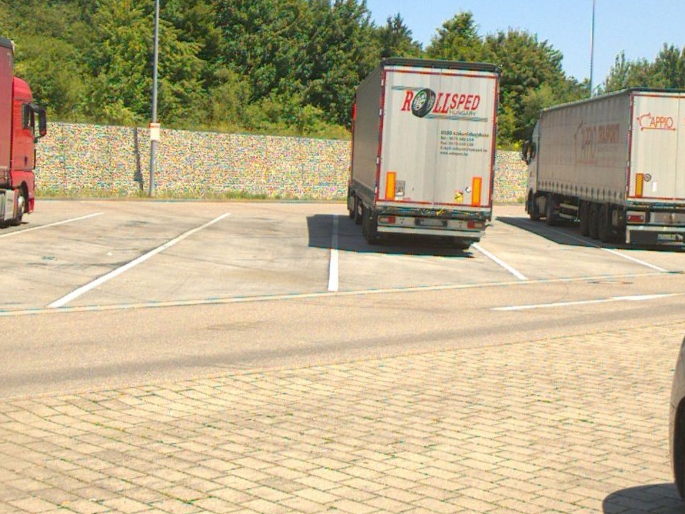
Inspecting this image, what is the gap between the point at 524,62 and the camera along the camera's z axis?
231 feet

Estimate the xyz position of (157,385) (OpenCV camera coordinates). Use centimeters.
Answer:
(-124, 82, 838)

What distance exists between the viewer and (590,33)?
68251 mm

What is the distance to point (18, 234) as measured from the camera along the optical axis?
27.2 m

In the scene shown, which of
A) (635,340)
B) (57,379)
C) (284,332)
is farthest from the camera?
(284,332)

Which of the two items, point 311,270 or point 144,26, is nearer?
point 311,270

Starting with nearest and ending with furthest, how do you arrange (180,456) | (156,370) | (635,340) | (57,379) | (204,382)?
(180,456) < (204,382) < (57,379) < (156,370) < (635,340)

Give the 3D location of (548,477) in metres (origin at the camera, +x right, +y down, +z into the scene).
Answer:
(1.04, 1.06, 6.34)

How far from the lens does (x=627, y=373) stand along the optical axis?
9.78 meters

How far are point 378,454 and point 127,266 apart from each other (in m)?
14.7

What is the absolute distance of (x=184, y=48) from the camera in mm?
53422

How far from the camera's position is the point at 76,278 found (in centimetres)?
1903

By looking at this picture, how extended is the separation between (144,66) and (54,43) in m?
3.85

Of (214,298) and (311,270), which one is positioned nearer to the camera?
(214,298)

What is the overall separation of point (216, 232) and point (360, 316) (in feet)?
52.7

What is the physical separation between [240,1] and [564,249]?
99.4 feet

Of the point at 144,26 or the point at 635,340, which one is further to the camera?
the point at 144,26

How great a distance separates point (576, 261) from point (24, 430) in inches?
831

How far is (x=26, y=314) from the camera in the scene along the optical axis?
14.8 m

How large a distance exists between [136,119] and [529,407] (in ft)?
144

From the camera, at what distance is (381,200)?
26676 mm

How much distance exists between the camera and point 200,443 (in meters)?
6.85

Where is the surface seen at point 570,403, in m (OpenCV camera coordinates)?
(1.53, 0.94, 8.38)
